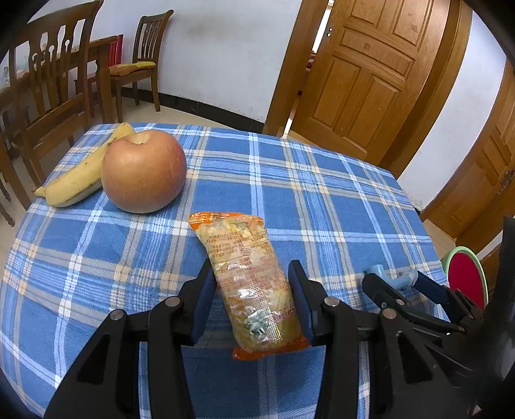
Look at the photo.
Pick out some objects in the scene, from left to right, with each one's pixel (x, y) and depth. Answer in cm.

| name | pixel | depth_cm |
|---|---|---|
| yellow seat cushion | [121, 69] | 86.8 |
| red apple | [142, 172] | 11.7 |

